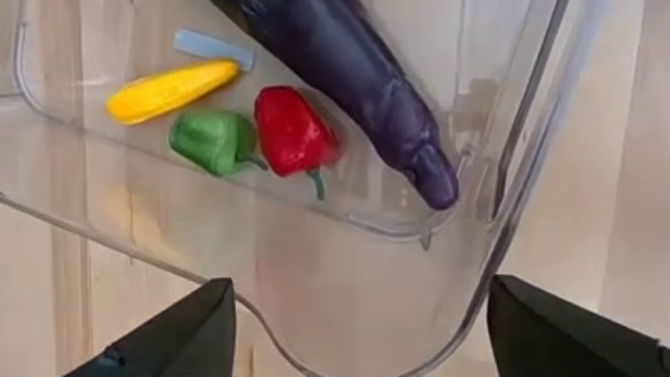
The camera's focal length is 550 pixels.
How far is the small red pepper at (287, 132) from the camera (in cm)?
22.1
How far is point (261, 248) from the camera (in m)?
0.254
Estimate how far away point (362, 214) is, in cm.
23.5
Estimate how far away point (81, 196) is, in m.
0.285
